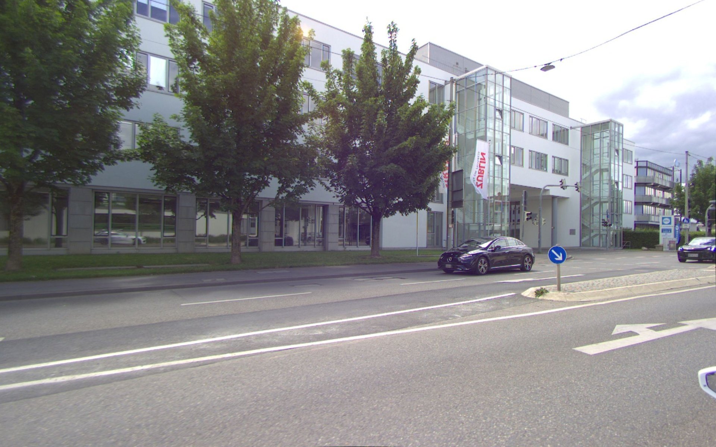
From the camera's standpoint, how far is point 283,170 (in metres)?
15.6

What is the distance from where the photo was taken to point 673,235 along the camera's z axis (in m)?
41.6

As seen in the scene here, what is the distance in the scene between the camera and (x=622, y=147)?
55133 millimetres

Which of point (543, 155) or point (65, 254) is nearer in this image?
point (65, 254)

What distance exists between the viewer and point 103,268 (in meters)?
13.4

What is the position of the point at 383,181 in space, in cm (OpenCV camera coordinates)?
(114, -216, 1827)

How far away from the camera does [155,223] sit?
25.2 metres

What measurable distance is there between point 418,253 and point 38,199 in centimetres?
2304

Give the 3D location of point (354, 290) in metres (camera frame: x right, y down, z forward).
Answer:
(-0.15, 1.64, 9.67)

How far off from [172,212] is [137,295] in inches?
655

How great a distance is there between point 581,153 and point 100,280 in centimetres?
5180

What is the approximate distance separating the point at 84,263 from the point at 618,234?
55.0 metres

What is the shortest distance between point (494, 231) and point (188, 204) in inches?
948

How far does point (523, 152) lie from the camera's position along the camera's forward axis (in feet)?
132

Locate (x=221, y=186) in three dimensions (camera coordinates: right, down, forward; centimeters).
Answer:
(-562, -153, 1482)

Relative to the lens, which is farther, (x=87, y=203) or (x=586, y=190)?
(x=586, y=190)

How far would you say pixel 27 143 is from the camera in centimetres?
1054

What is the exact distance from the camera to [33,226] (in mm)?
21904

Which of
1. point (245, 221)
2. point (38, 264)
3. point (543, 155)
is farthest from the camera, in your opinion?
point (543, 155)

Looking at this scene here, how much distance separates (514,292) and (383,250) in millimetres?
16580

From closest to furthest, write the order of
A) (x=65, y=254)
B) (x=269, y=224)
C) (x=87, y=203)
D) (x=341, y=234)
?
(x=65, y=254) < (x=87, y=203) < (x=269, y=224) < (x=341, y=234)

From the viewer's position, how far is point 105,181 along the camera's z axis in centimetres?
1865

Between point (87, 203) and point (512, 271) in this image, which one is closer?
point (512, 271)
